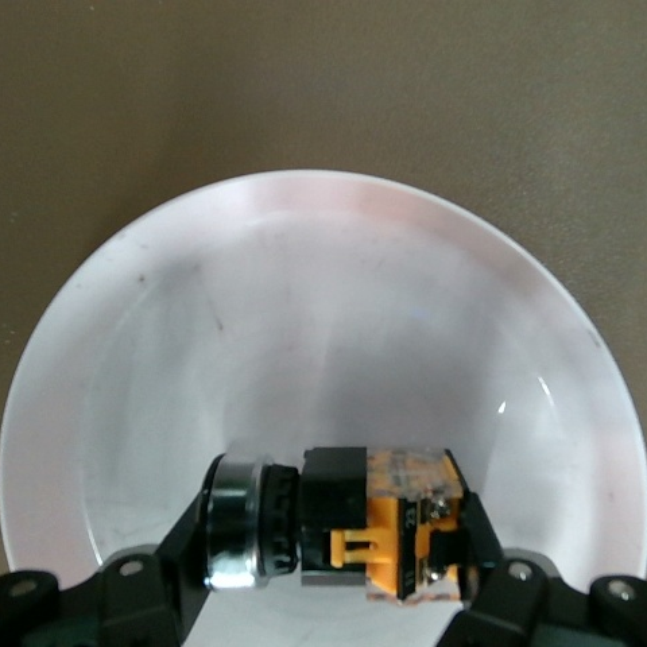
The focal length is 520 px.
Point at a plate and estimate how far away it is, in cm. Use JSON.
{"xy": [281, 313], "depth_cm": 16.0}
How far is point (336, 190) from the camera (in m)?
0.143
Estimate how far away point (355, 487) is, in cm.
12.7
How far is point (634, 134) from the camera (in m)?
0.148
